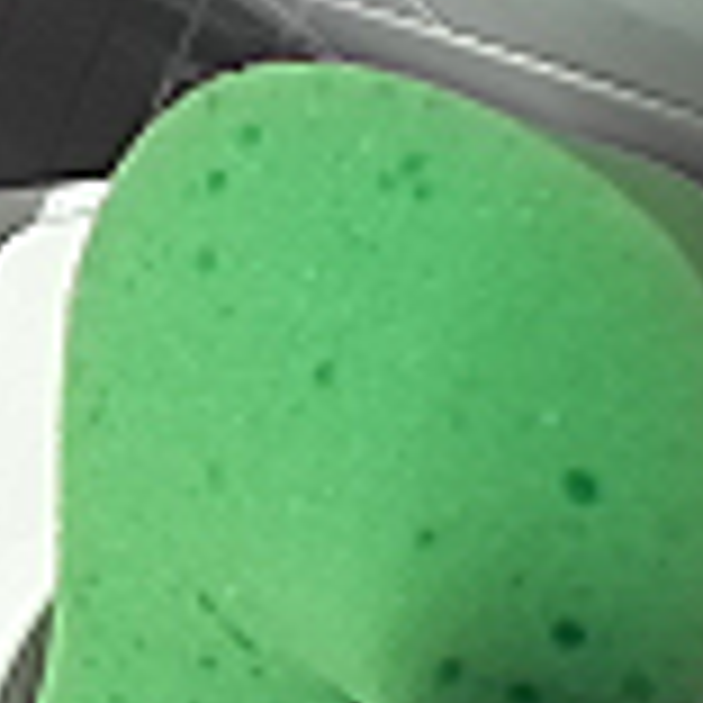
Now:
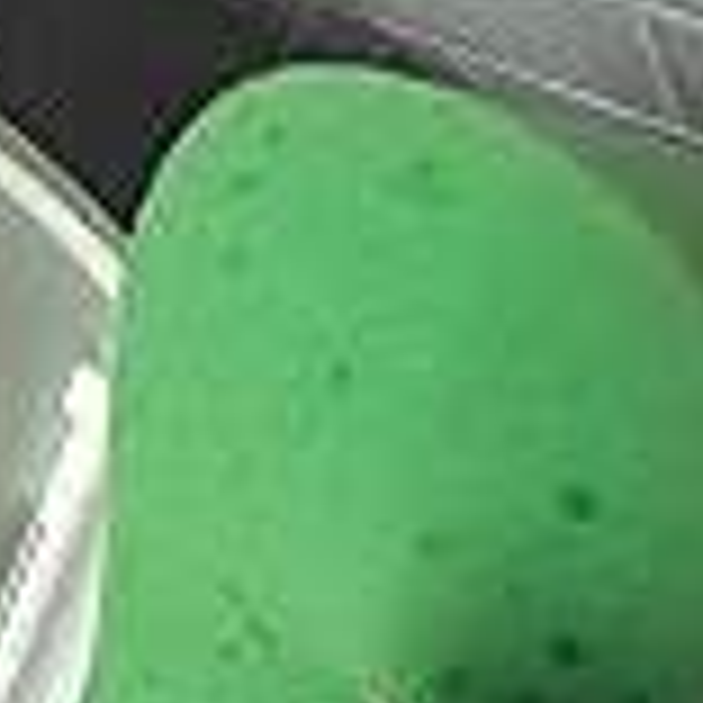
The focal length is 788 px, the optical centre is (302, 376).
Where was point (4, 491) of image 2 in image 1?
out of view
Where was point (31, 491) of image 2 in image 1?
out of view
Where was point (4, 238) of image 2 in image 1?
out of view
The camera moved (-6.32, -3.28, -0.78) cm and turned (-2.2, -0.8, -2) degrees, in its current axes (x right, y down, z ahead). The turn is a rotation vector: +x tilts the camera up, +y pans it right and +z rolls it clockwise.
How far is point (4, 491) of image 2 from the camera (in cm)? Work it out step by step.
Same point in image 1: out of view, so can't triangulate
Depth ≈ 26.9 cm
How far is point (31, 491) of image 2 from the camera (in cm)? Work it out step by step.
Same point in image 1: out of view, so can't triangulate
Depth ≈ 27.4 cm
